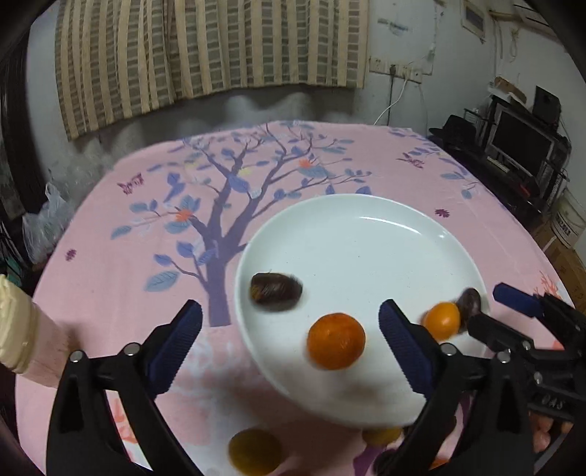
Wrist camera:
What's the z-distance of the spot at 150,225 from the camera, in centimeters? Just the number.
28.6

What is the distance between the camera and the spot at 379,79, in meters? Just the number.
0.842

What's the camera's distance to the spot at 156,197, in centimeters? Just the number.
33.2

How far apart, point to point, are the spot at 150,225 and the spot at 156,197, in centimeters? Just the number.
7.2

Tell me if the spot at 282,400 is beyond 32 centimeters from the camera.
No

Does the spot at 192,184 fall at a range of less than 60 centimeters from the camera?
Yes

